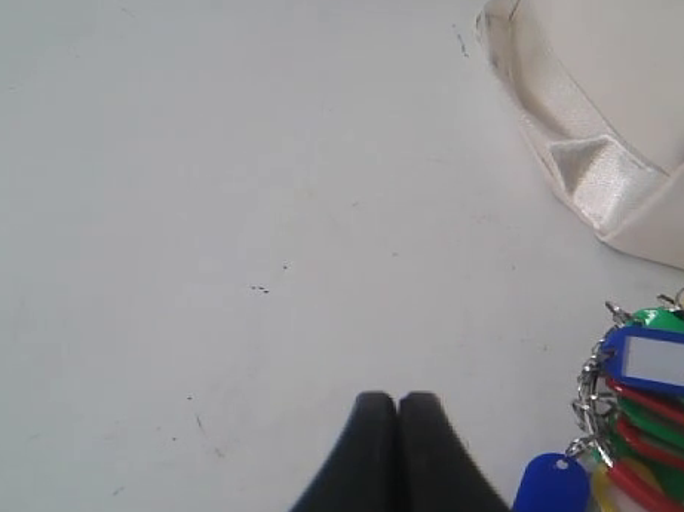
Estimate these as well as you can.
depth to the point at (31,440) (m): 0.288
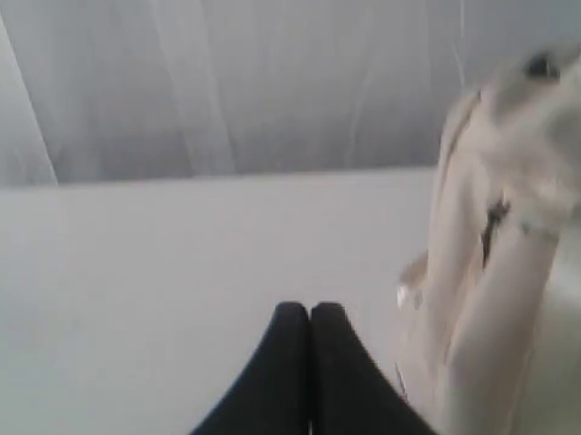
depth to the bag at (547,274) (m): 0.245
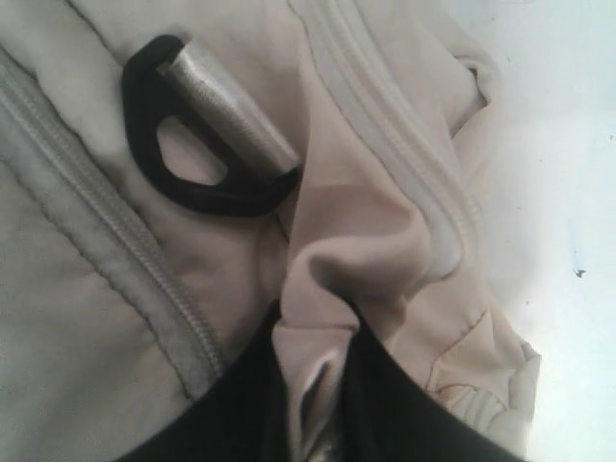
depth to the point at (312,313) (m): 0.105
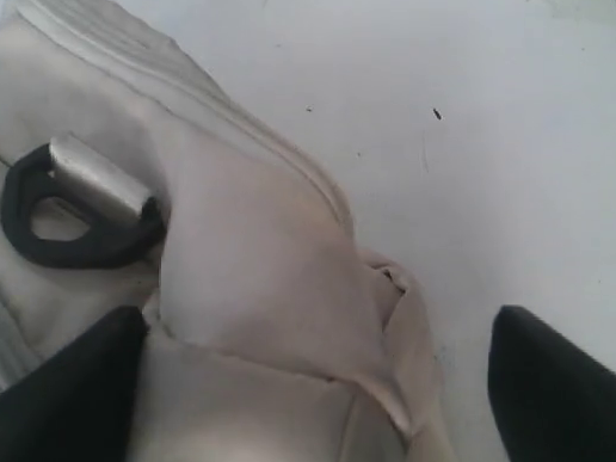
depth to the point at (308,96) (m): 0.305
